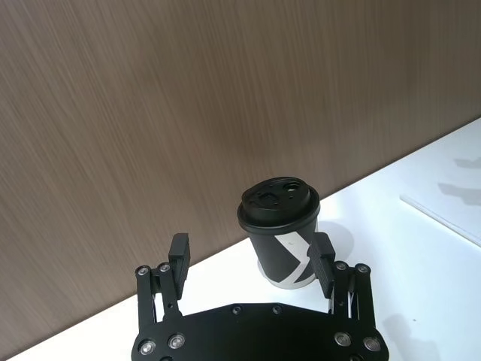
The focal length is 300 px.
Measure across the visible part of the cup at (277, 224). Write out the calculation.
Real size ≈ 12.1 cm
Edges: (273, 284), (281, 176)
Size in the image = √((281 − 273)² + (284 − 176)²) = 108 px
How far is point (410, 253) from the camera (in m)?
0.33
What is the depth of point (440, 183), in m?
0.43
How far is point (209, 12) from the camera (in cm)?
32.9
